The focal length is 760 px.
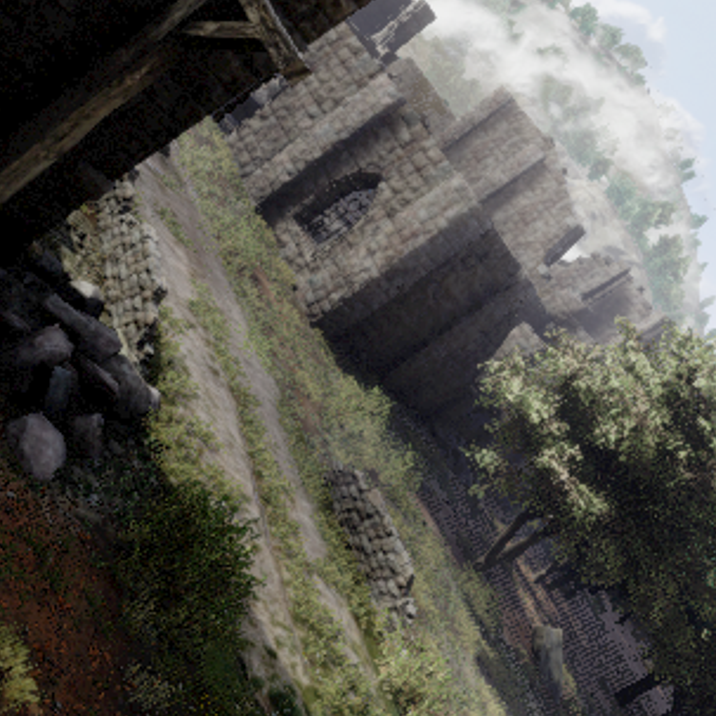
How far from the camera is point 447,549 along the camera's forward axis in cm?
2044

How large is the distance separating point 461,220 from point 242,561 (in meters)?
13.2

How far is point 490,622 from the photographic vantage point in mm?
19564

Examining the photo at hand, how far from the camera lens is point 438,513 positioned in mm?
21800

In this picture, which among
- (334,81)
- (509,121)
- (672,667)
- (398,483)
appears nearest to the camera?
(398,483)

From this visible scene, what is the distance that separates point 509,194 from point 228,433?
114 ft

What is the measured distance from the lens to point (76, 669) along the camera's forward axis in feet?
22.8

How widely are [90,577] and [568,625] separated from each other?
29.9m

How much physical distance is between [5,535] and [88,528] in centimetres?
125

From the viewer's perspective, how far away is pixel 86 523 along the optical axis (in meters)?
8.20

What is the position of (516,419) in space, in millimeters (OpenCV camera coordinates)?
(3764, 1376, 17631)

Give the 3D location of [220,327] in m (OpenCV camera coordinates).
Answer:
(-2.61, -0.66, 14.90)

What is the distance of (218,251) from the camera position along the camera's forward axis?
1825cm

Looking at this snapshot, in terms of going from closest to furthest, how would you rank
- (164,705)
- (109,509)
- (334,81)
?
(164,705) < (109,509) < (334,81)

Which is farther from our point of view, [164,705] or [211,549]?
[211,549]

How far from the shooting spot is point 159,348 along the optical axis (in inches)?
477

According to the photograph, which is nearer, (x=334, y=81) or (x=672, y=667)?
(x=672, y=667)

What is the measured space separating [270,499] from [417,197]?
12.0 m

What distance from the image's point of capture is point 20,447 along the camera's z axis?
801cm

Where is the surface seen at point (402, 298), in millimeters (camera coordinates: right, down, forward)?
(1417, -1847, 22523)

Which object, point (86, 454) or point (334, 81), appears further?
point (334, 81)

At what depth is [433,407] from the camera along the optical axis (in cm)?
2967

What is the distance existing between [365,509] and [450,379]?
14.5m
